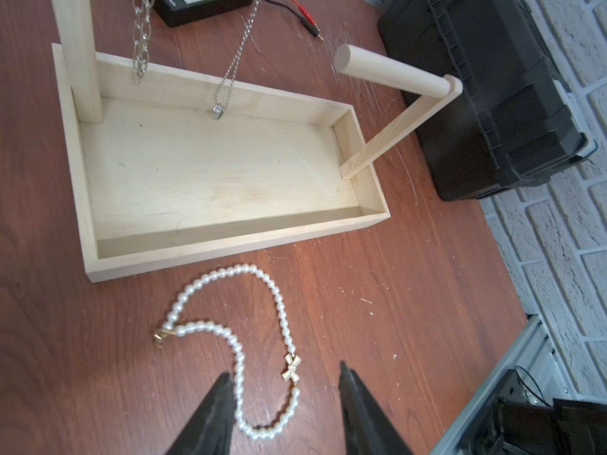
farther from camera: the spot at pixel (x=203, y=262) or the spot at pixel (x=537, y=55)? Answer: the spot at pixel (x=537, y=55)
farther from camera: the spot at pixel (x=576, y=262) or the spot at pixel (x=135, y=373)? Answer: the spot at pixel (x=576, y=262)
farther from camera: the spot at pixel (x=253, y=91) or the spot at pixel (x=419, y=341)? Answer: the spot at pixel (x=419, y=341)
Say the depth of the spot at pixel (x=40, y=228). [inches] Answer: 6.4in
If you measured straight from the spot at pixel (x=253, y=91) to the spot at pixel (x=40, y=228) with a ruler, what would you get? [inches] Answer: 8.1in
